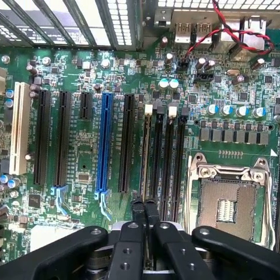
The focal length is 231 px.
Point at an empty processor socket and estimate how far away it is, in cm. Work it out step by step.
Pixel: (227, 204)
Edge pixels: (200, 206), (253, 211)
Apparent size = √((253 - 200)² + (211 - 206)²) = 53 px
Real size ≈ 4.8 cm
Depth = focal length · real size / apparent size = 231 · 4.8 / 53 = 20.9 cm
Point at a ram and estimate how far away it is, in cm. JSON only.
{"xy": [146, 149], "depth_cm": 21.1}
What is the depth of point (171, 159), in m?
0.210
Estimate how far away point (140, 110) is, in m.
0.215
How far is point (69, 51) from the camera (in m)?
0.220
